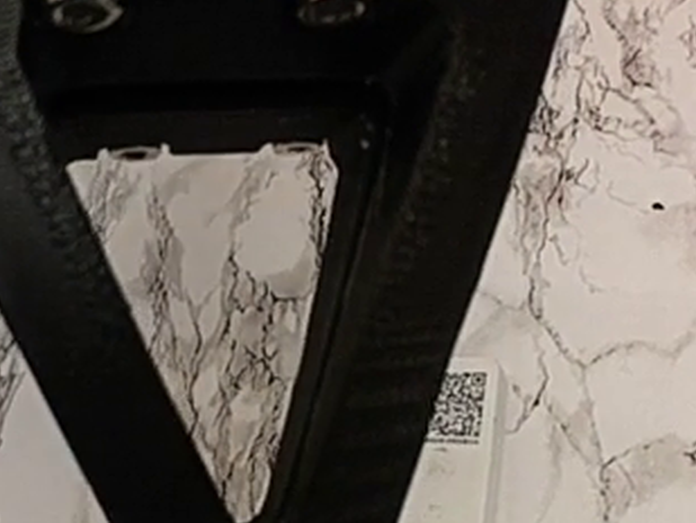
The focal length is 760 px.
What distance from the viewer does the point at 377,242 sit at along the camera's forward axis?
2.54 inches

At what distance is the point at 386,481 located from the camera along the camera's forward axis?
0.222 feet

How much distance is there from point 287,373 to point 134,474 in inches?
11.16

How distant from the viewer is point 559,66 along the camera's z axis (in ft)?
1.215

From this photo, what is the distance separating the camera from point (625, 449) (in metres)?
0.269

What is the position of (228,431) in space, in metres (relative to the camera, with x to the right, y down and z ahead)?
(-0.054, 0.077, 0.337)

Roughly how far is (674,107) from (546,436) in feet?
0.547

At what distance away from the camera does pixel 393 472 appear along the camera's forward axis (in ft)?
0.222

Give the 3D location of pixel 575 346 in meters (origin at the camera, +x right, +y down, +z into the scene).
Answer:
(0.092, 0.033, 0.297)

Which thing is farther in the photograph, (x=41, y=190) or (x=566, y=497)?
(x=566, y=497)

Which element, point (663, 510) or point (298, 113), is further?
point (663, 510)

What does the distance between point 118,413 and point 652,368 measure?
262mm

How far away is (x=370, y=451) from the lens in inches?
2.63

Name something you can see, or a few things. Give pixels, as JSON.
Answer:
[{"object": "square printed code label", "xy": [460, 404]}]

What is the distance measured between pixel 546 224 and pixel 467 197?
10.89 inches

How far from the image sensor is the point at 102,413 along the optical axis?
0.194 feet

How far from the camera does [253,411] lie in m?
0.338
